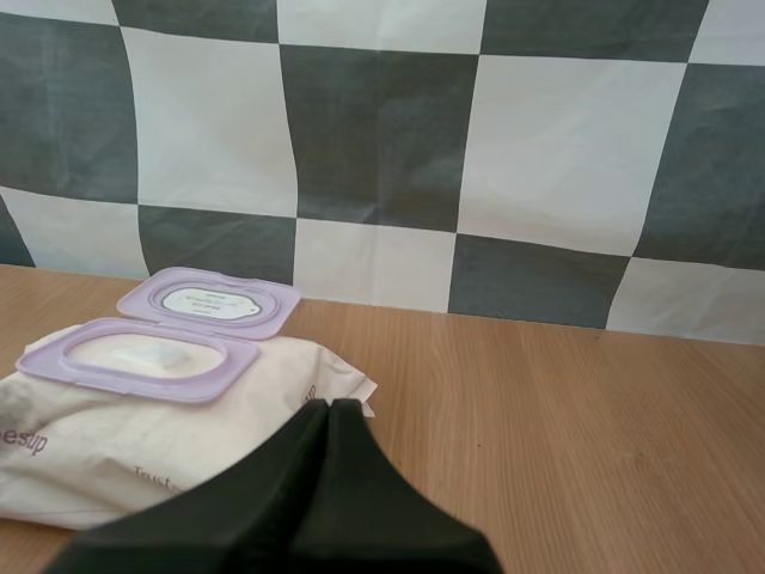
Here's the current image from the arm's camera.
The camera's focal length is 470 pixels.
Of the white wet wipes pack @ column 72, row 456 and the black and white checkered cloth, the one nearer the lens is the white wet wipes pack.
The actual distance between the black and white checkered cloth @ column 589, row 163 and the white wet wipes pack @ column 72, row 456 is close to 40.4 centimeters.
